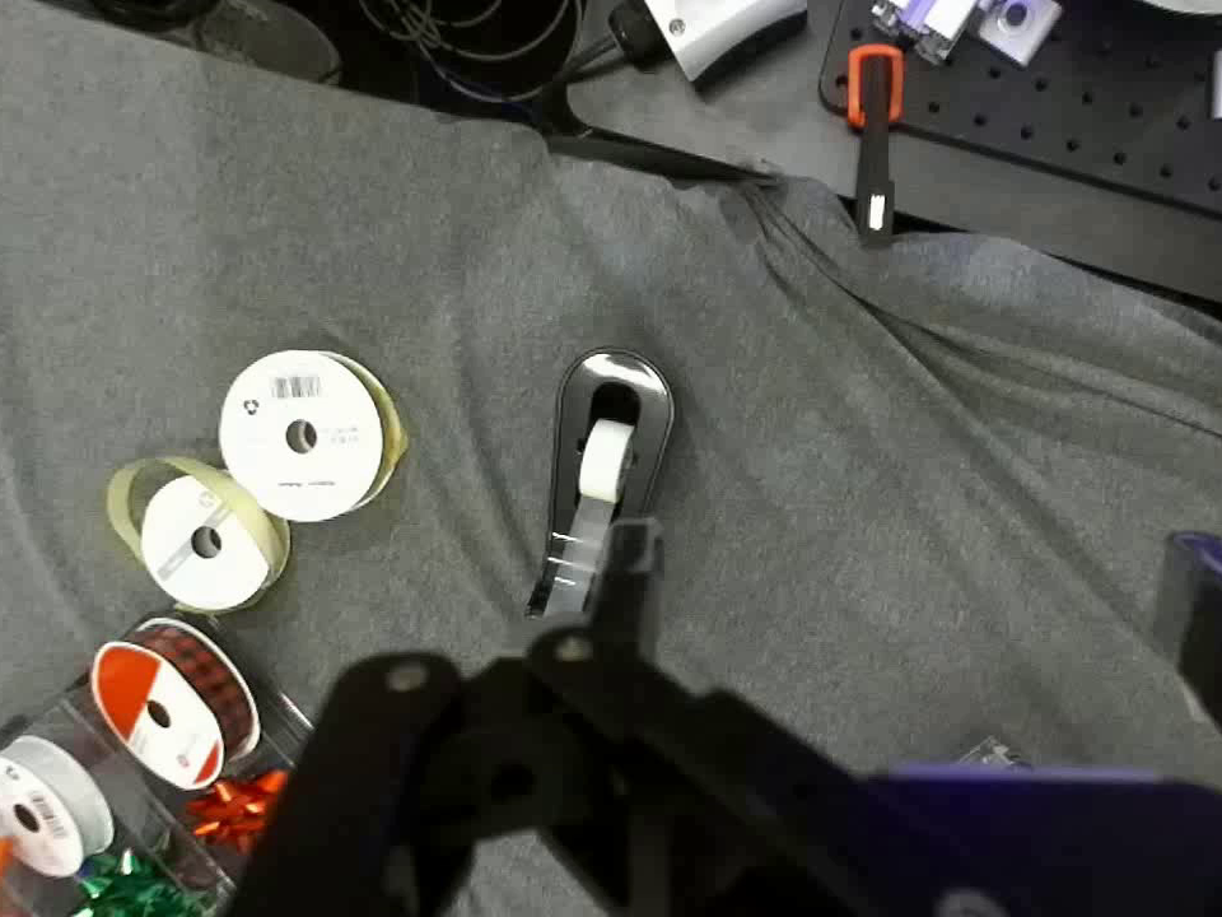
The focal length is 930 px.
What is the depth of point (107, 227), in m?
0.558
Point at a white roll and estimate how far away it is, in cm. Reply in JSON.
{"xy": [200, 552], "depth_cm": 56.2}
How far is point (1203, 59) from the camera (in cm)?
46.6
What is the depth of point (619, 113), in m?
0.521
